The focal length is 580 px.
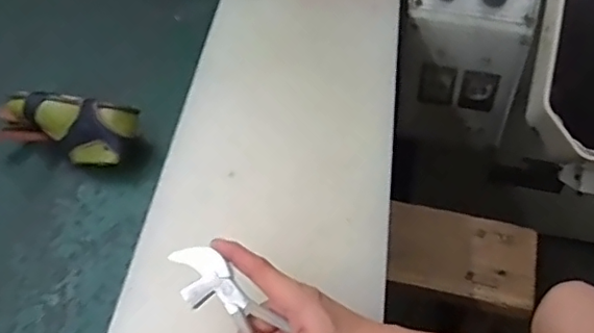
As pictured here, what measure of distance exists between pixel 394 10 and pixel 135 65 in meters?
0.374

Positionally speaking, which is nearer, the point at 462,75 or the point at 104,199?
the point at 104,199

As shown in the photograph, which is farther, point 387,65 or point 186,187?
point 387,65

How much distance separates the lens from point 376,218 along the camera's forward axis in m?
0.597

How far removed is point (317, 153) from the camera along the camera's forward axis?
64.3cm

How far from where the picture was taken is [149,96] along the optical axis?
31.91 inches

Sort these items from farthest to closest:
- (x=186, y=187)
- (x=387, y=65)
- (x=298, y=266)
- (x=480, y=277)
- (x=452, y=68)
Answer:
(x=452, y=68) > (x=480, y=277) > (x=387, y=65) > (x=186, y=187) > (x=298, y=266)

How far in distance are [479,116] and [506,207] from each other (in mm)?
479

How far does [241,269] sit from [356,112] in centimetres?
26.5

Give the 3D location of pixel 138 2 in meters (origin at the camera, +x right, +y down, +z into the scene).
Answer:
(-0.233, -0.247, 0.938)

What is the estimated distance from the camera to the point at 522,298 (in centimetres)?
79.1

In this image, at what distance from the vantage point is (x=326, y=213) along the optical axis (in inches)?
23.62

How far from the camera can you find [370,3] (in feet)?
2.616

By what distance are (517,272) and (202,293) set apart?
0.526 m

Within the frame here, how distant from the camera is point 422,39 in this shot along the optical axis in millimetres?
884

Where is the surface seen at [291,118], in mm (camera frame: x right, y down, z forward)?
(-3, -54, 663)

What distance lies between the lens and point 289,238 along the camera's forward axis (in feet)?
1.906

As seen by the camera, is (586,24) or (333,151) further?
(586,24)

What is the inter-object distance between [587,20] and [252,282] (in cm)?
62.3

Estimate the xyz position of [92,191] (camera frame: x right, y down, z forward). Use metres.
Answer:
(-0.224, 0.030, 0.694)

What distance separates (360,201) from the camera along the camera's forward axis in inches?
23.97

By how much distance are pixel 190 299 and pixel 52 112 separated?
0.328 meters

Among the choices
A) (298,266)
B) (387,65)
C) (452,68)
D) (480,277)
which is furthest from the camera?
(452,68)
